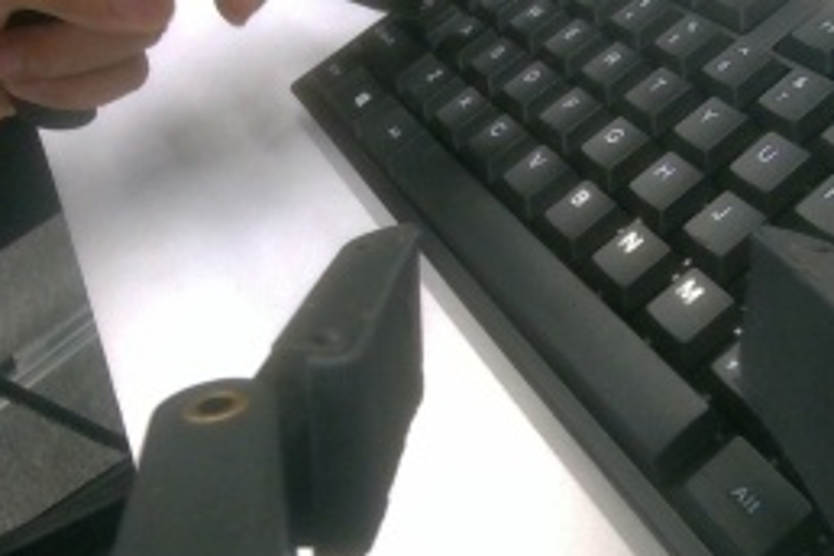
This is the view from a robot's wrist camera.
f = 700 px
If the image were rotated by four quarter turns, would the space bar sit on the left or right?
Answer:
right
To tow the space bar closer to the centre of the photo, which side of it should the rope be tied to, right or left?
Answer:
left
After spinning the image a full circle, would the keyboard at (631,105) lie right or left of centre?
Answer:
right
